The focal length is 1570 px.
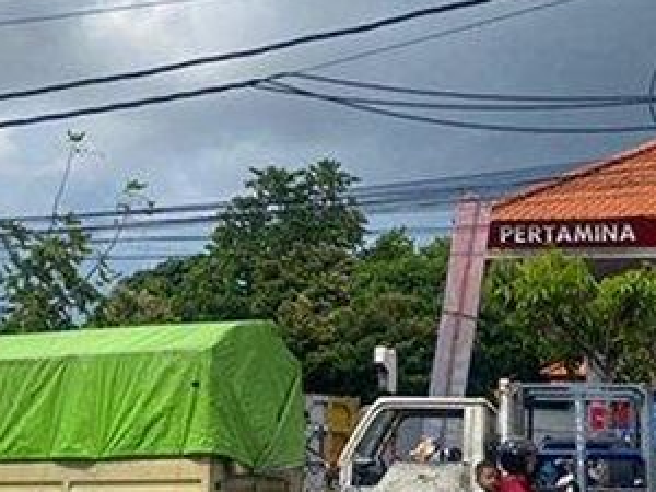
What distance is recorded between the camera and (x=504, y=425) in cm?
1338

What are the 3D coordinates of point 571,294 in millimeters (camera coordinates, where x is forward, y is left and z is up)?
(18625, -2902, -574)

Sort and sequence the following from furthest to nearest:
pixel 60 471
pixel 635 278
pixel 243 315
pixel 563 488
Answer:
pixel 243 315
pixel 635 278
pixel 60 471
pixel 563 488

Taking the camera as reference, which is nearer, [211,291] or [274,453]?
[274,453]

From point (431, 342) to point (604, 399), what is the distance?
56.3ft

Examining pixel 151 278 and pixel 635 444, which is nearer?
pixel 635 444

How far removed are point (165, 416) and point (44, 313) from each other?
13923 millimetres

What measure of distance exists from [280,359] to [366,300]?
15.6 metres

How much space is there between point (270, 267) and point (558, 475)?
2112 centimetres

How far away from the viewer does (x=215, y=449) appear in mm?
14222

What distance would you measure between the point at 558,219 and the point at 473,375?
18.7 feet

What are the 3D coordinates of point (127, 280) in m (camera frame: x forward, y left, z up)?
(32.57, 4.16, -0.73)

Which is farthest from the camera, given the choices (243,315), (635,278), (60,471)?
(243,315)

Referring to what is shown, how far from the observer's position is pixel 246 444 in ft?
48.2

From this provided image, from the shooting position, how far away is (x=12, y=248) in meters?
27.9

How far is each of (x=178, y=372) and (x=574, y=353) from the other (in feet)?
20.6

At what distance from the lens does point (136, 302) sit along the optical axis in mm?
29339

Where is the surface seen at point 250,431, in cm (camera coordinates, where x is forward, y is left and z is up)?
(1483, 74, -177)

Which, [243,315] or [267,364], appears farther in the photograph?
[243,315]

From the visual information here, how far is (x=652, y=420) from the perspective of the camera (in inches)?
506

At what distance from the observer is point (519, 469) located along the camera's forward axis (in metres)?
11.0

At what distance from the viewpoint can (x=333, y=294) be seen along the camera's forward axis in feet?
108

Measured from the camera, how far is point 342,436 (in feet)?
72.6
